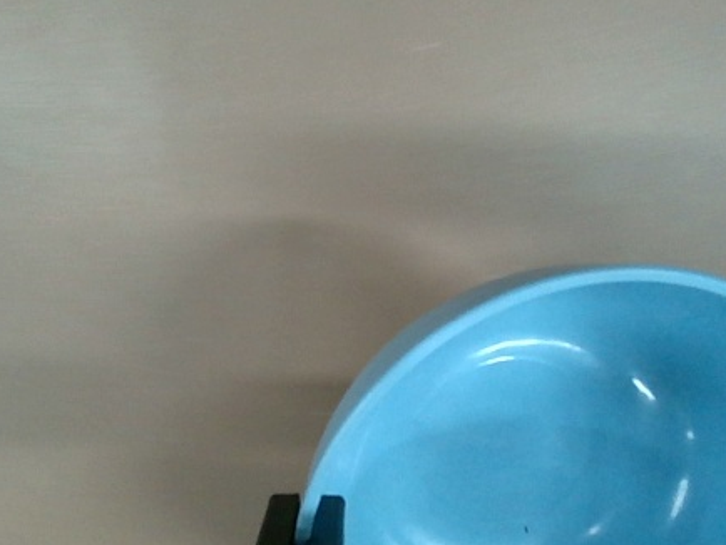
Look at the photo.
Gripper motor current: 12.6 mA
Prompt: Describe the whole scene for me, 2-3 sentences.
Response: A glossy blue bowl sits in the lower right, partly cut off by the frame edges, with bright light reflections inside it. Two dark gripper fingertips at the bottom edge straddle its rim. The rest of the view is a plain beige-grey surface with soft shadows.

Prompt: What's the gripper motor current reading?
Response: The gripper motor current is 12.6 mA.

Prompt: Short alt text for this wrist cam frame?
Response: Blue bowl at gripper fingertips

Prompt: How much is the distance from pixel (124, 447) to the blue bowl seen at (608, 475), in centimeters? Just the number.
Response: 16.8

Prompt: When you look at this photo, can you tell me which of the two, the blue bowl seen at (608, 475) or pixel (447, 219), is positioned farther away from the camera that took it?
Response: pixel (447, 219)

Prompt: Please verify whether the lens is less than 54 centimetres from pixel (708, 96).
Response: yes

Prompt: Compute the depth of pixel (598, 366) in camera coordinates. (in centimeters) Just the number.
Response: 18.3

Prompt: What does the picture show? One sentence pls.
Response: A wrist camera view of a shiny blue bowl on a plain beige-grey surface, with dark gripper tips on either side of its rim.

